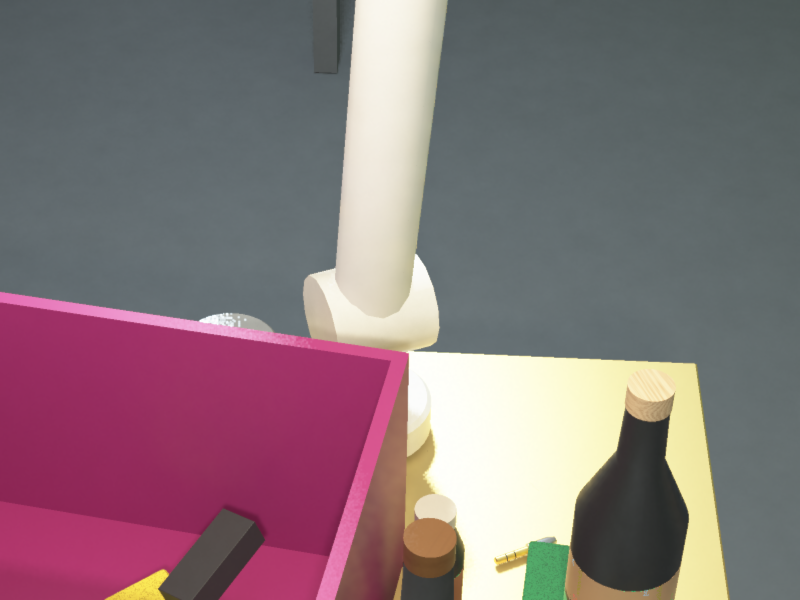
the point at <449, 345> depth estimate: 2.55 m
the point at <293, 331> to the bottle at pixel <631, 507> straight line: 1.54 m
camera-nearest of the point at <438, 292> and the bottle at pixel <631, 507>: The bottle at pixel <631, 507>
estimated depth of the point at <293, 331>: 2.57 m
